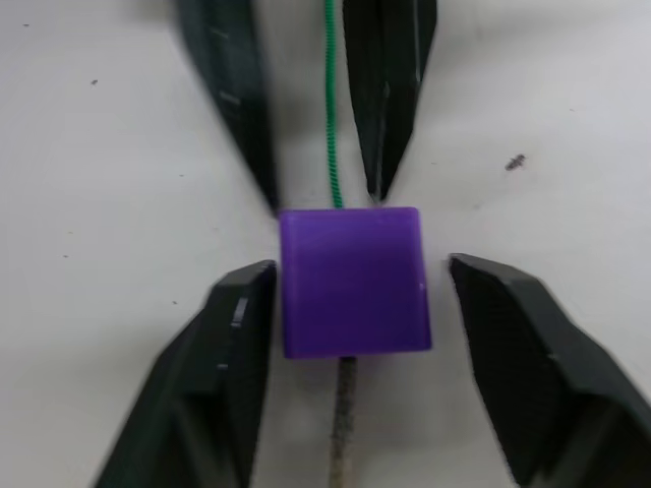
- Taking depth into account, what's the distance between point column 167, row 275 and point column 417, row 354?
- 64 millimeters.
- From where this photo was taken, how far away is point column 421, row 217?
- 104 millimeters.
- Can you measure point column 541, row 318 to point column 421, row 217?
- 43 millimeters.
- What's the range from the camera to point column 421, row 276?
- 88 millimeters.
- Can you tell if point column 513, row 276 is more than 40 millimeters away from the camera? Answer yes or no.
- Yes.
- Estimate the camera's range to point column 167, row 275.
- 99 millimeters.
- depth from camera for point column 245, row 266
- 99 millimeters.
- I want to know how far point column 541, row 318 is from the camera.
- 67 millimeters.
